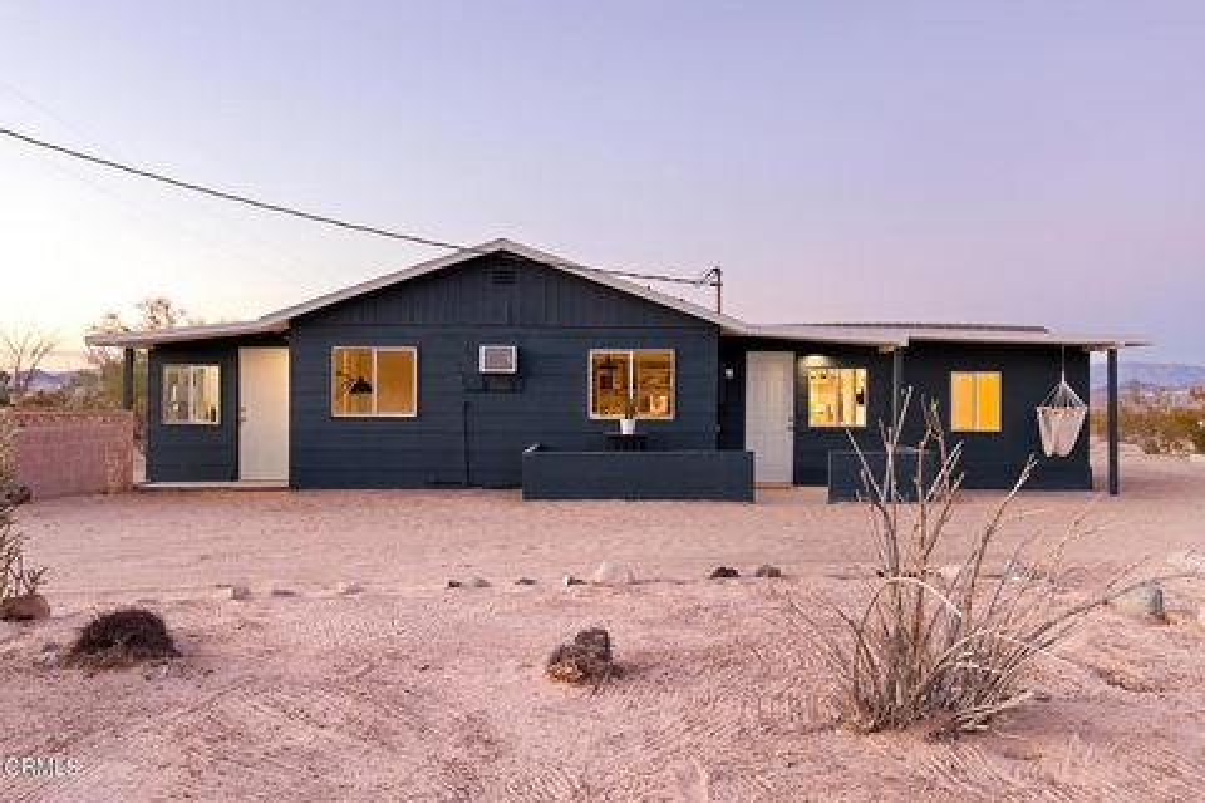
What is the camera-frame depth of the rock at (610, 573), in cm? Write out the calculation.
Edge pixels: (591, 575), (635, 578)
Real size across the view ≈ 29.6 cm
Size in pixels = √((635 - 591)² + (578 - 575)²) = 44 px
Focal length ≈ 870 px
Depth = focal length × real size / size in pixels = 870 × 29.6 / 44 = 585.3 cm
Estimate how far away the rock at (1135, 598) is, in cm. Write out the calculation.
Edge pixels: (1111, 604), (1166, 604)
Real size across the view ≈ 31.7 cm
Size in pixels = 1166 - 1111 = 55 px
Depth = focal length × real size / size in pixels = 870 × 31.7 / 55 = 501.4 cm
